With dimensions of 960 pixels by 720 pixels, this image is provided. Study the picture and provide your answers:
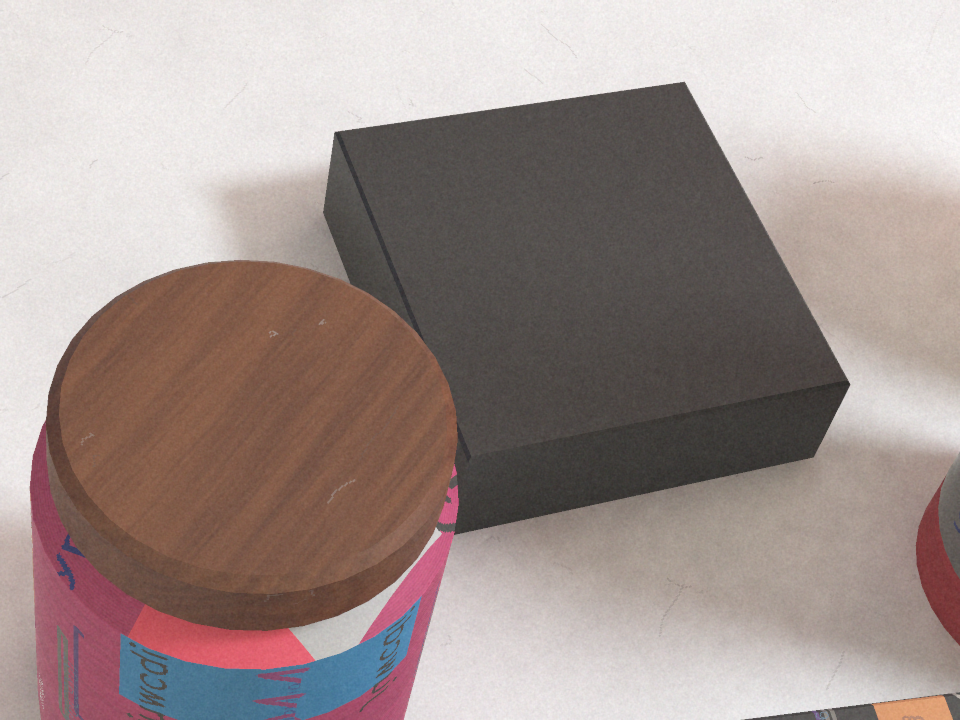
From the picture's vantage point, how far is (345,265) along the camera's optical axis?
1.494 feet

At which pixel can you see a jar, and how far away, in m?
(240, 502), 0.301 m

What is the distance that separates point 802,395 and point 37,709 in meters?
0.169

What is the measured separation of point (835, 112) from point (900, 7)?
5.0 centimetres

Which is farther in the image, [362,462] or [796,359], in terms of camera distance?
[796,359]

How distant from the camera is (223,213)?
1.516 feet

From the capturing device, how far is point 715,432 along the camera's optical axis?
16.52 inches

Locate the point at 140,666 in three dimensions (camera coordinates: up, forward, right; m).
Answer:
(-0.048, 0.311, -0.053)

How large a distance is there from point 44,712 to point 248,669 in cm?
7.3

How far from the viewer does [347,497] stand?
304 mm

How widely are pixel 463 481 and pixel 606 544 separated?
4.0 cm

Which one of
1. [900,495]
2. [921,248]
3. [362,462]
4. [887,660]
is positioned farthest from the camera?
[921,248]

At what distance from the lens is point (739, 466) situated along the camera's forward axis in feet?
1.430

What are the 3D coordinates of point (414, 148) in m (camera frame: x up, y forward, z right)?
(0.047, 0.444, -0.015)

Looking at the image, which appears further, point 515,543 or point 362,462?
point 515,543

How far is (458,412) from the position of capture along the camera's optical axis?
15.79 inches

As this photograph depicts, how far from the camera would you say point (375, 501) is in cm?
30.5

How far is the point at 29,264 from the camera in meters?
0.444
